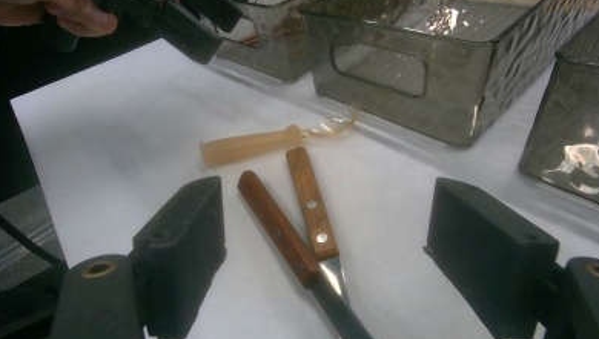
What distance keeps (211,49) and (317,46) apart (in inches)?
3.75

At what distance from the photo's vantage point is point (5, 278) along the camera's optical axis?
3.578ft

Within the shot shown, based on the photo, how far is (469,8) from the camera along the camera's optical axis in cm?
39.5

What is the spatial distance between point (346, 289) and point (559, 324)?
11.7cm

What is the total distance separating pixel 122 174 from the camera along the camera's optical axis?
0.278 m

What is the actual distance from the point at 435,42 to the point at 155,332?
20.1 centimetres

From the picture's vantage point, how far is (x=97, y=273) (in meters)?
0.062

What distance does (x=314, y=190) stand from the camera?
0.213 m

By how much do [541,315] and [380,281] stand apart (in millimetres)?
110

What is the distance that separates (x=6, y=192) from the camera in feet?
4.034

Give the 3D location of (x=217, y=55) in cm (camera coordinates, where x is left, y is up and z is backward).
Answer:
(10.3, 14.2, -41.7)

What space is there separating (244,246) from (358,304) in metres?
0.076

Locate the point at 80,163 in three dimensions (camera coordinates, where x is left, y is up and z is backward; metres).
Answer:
(0.199, 0.006, -0.300)

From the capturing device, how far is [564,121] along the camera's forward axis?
170 millimetres

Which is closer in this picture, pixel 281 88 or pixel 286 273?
pixel 286 273

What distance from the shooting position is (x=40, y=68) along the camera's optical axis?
39.24 inches

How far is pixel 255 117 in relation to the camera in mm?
308

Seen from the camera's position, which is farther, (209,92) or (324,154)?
(209,92)

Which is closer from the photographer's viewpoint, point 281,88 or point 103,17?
point 103,17

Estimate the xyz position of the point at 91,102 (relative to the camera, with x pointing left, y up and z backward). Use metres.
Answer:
(0.244, 0.079, -0.388)

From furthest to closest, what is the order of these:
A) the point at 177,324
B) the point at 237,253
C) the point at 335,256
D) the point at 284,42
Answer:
1. the point at 284,42
2. the point at 237,253
3. the point at 335,256
4. the point at 177,324

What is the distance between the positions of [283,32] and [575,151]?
0.236 metres

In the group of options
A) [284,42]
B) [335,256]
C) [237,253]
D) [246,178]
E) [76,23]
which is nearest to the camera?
[335,256]
